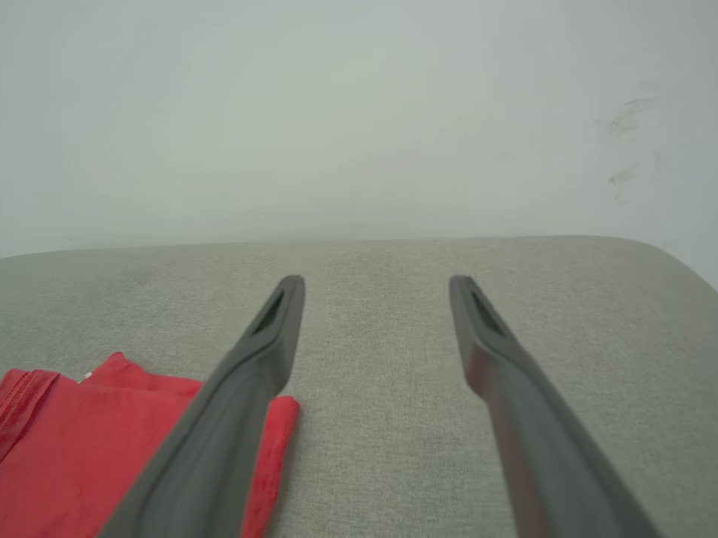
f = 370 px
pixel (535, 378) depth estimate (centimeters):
7.2
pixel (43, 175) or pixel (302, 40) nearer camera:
pixel (302, 40)
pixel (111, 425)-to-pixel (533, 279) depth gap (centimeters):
14.2
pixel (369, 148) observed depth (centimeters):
63.3
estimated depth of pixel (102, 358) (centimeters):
35.6
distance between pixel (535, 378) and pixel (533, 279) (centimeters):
36.7
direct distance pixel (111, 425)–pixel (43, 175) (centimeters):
74.7
